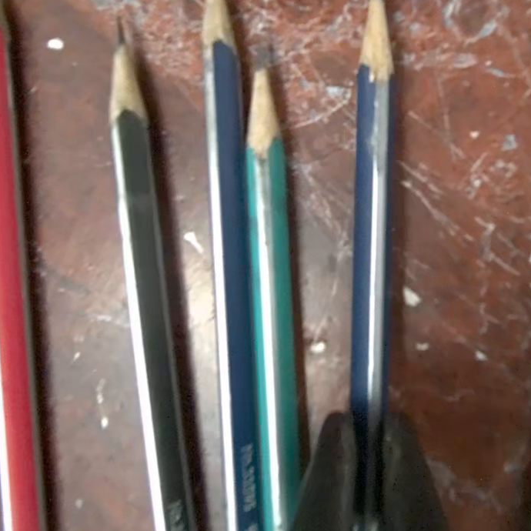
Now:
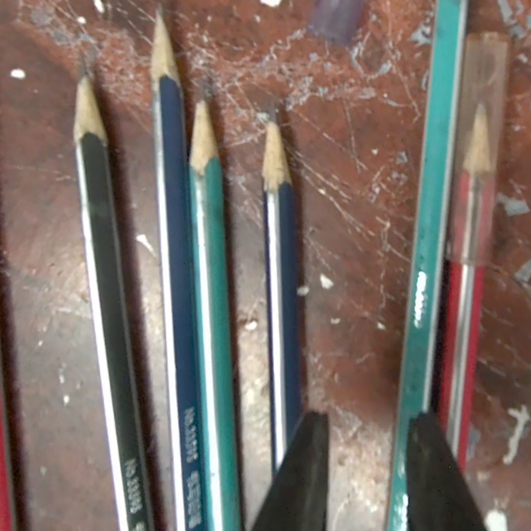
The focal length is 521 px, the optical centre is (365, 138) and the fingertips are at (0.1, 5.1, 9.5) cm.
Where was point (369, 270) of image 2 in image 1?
[466, 284]
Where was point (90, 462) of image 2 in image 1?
[130, 499]
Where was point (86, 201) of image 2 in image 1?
[123, 190]
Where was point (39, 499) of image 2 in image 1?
out of view
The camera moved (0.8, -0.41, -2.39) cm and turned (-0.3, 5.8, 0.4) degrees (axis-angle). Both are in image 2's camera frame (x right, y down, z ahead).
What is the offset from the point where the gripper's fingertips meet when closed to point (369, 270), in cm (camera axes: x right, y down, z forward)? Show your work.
In image 1: (466, 284)
Lens distortion: small
With the camera's turn undone = (466, 284) rotated by (0.3, -5.8, -0.4) degrees = (413, 278)
Parallax in x = 413 - 369 = 44 px
Pixels from centre = 413 - 365 = 48 px
Depth = (focal length * move right - pixels from centre * move ahead) / parallax = (521 * 0.8 - 48 * (-2.39)) / 44 = (416.8 - (-114.72)) / 44 = 531.52 / 44 = 12.1 cm
Right of the camera ~ 0.1 cm
Down from the camera ~ 2.9 cm
Offset = (right, down, depth) - fingertips = (0.1, 2.9, 12.1) - (0.1, 5.1, 9.5) = (0.0, -2.2, 2.6) cm
If I closed now, would that point be between the fingertips? no
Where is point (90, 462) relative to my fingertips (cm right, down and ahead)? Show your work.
In image 1: (130, 499)
Lens distortion: small
With the camera's turn undone = (130, 499) rotated by (0.3, -5.8, -0.4) degrees = (67, 516)
Parallax in y = 516 - 462 = 54 px
Pixels from centre = 516 - 138 = 378 px
Depth = (focal length * move down - pixels from centre * move ahead) / parallax = (521 * (-0.41) - 378 * (-2.39)) / 54 = (-213.61 - (-903.42)) / 54 = 689.81 / 54 = 12.8 cm
Right of the camera ~ -6.8 cm
Down from the camera ~ 7.4 cm
Offset = (right, down, depth) - fingertips = (-6.8, 7.4, 12.8) - (0.1, 5.1, 9.5) = (-6.9, 2.3, 3.3) cm
If I closed now, would that point be between the fingertips? no
